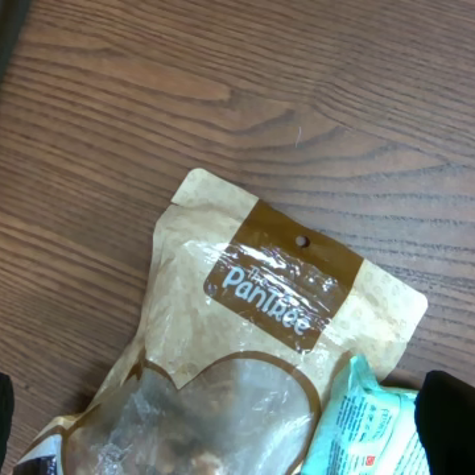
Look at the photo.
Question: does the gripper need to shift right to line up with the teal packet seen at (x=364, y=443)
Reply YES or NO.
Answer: YES.

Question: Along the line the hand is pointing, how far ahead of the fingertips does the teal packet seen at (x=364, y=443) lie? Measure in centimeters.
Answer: 7.5 centimeters.

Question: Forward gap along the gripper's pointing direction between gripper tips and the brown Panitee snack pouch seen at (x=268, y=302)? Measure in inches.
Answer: 4.9 inches.

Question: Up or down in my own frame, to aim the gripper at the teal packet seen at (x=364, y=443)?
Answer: Down.

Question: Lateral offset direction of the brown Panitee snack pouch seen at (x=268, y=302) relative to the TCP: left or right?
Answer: Right.

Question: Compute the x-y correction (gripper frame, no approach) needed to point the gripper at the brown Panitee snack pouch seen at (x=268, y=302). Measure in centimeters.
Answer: Right 3.3 centimeters, down 6.2 centimeters.

